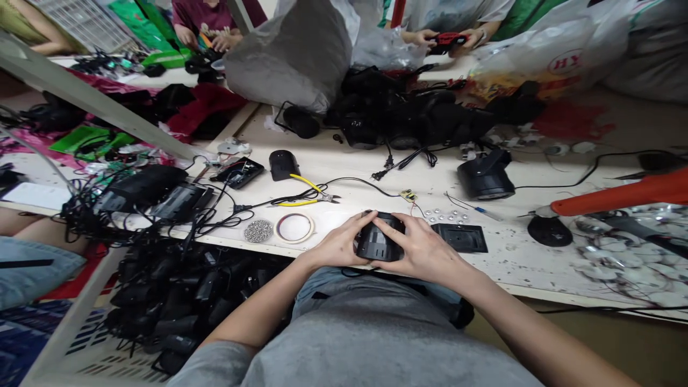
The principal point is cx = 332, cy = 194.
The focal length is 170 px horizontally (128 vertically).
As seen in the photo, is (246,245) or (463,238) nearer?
(463,238)

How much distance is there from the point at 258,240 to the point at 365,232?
23.9 centimetres

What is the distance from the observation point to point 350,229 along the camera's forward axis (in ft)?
0.993

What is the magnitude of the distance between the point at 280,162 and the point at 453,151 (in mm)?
466

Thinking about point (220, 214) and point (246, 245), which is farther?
point (220, 214)

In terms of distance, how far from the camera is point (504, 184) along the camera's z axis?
1.074 feet

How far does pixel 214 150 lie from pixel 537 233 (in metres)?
0.842

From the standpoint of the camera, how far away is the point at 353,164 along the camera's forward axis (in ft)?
1.503

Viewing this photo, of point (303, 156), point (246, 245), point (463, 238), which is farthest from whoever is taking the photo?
point (303, 156)

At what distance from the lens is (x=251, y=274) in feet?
2.386

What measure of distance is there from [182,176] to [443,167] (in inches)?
26.18

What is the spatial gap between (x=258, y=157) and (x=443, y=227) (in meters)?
0.526

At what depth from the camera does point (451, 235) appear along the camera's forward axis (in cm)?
33.3

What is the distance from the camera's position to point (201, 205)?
408 millimetres

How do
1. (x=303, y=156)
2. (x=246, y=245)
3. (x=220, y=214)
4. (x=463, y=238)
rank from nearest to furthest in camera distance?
(x=463, y=238)
(x=246, y=245)
(x=220, y=214)
(x=303, y=156)

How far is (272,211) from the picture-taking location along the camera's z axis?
16.06 inches

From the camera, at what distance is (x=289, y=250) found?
1.197 ft

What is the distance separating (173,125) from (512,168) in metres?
0.907

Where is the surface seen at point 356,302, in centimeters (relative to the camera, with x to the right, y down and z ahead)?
(3.7, 21.6, 25.3)

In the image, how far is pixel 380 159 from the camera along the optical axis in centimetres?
46.1

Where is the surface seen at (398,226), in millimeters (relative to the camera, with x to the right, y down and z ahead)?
(120, 75, 304)

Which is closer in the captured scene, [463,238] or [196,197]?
[463,238]

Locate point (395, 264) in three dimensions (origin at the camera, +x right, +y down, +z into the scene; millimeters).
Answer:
(102, 150, 271)
